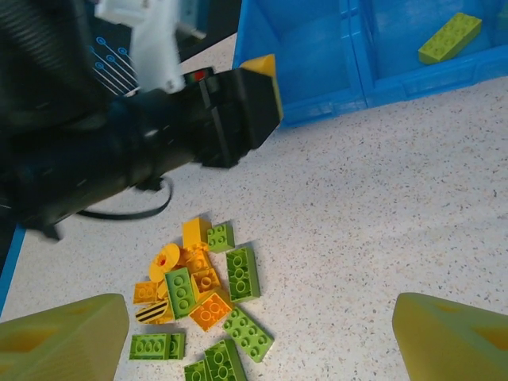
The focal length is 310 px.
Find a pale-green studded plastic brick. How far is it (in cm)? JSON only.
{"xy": [463, 28], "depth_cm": 36.2}
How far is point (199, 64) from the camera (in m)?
0.649
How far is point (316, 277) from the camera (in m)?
0.364
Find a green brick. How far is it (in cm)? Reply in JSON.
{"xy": [252, 339], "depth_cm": 36.3}
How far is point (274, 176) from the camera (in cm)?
44.8
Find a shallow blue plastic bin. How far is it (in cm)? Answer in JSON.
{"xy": [305, 32], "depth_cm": 52.3}
